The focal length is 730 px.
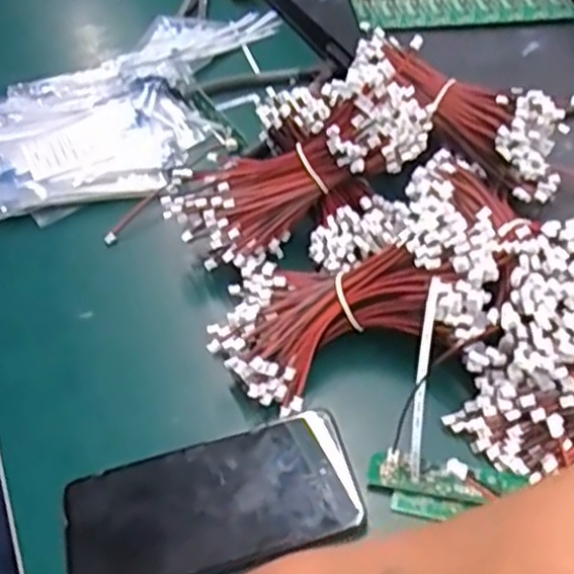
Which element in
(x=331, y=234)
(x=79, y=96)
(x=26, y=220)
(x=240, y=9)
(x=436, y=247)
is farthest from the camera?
(x=240, y=9)

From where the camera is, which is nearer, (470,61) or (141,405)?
(141,405)

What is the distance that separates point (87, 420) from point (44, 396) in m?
0.04

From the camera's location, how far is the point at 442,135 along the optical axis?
1.650 ft

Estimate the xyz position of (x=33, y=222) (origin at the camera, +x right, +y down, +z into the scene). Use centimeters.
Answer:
(-19.0, -4.9, 54.6)

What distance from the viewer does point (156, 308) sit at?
0.50 m

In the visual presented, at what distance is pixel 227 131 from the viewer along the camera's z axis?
0.59 m

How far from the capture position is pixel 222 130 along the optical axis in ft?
1.94

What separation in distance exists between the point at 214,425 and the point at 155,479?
4.4 cm

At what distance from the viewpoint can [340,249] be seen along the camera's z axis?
459 millimetres

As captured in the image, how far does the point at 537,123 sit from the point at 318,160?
0.467 ft

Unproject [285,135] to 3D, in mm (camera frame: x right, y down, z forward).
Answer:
(-1, -108, 514)

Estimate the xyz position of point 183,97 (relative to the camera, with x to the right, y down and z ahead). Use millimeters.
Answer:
(-89, -164, 624)

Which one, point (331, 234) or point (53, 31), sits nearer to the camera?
point (331, 234)

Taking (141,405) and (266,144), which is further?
(266,144)

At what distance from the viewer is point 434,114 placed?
497 mm

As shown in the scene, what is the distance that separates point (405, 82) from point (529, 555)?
1.323 feet

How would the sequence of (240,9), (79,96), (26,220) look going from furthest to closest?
(240,9), (79,96), (26,220)

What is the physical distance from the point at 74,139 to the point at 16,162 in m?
0.05

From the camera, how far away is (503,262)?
41.2 centimetres

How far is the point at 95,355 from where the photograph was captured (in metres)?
0.47

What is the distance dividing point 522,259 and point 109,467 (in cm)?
25.6

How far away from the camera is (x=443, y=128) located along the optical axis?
0.50 m
